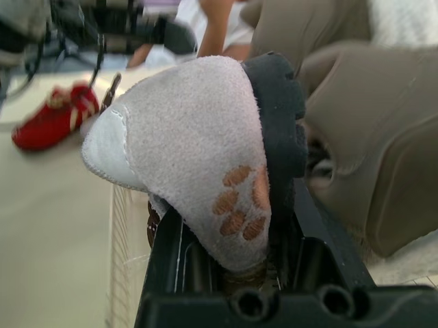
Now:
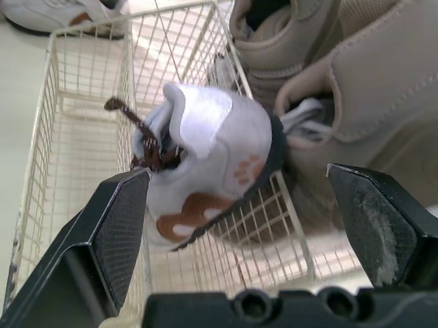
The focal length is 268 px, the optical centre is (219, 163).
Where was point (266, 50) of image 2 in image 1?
hidden
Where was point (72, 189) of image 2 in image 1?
hidden
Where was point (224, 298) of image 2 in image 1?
on the gripper
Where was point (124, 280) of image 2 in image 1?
on the gripper
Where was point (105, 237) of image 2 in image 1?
on the gripper
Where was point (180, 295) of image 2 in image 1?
on the gripper
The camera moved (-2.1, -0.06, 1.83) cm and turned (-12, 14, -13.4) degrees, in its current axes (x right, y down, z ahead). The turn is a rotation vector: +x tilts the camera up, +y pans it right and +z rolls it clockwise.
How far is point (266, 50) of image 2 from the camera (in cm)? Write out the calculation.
Match in image 1: hidden, so can't triangulate
Depth ~ 16.6 cm
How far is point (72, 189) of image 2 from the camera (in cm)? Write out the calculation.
Match in image 1: hidden, so can't triangulate
Depth ~ 28.1 cm
